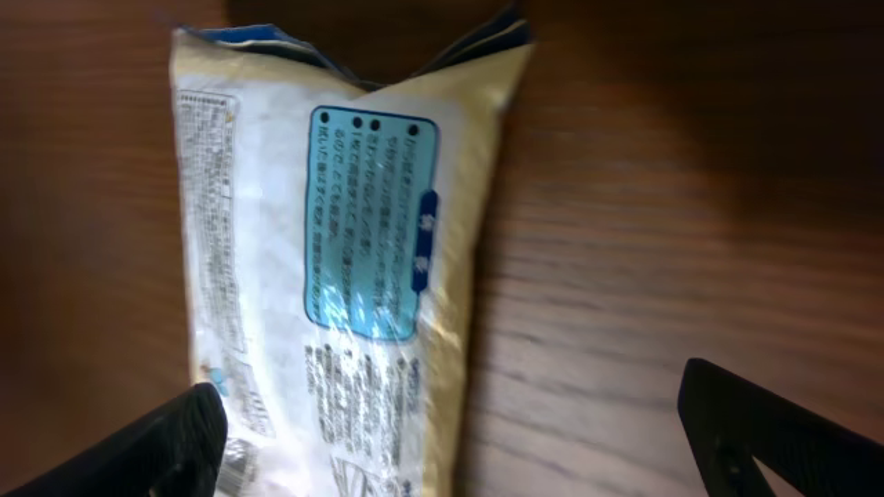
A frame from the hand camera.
In the wrist camera image, pointing straight at the packet requires the gripper to move up.
To center on the packet, the arm must translate left.
The remaining forward travel before the fingers are even with the packet is 5cm.
